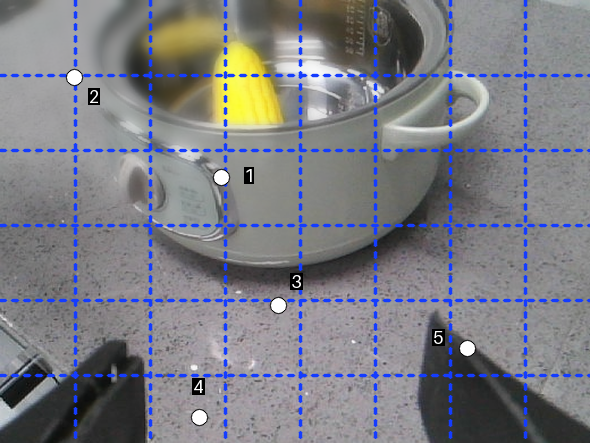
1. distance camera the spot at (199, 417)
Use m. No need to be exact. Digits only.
0.33
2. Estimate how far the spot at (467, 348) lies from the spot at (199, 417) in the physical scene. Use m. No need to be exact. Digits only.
0.26
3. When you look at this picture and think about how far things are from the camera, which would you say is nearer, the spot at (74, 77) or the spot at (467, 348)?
spot at (467, 348)
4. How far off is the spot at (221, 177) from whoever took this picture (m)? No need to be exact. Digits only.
0.32
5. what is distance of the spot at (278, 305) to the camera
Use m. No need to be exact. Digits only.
0.38
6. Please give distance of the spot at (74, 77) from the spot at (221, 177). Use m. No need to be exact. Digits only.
0.37
